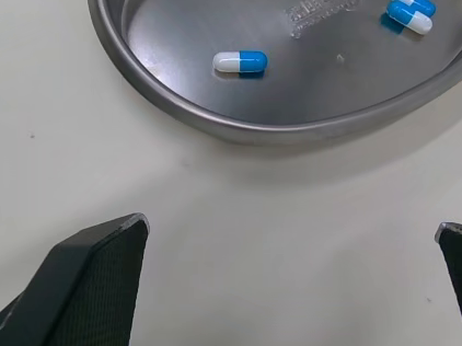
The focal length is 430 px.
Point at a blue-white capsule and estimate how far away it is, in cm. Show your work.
Location: (240, 62)
Edges: (214, 61), (267, 61)
Size in pixels = 267 - 214 = 53 px
Actual size ≈ 2.1 cm
Depth = focal length * actual size / size in pixels = 430 * 2.1 / 53 = 17.0 cm
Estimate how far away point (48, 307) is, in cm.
6.0
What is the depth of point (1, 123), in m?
0.16
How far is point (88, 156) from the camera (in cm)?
15.9
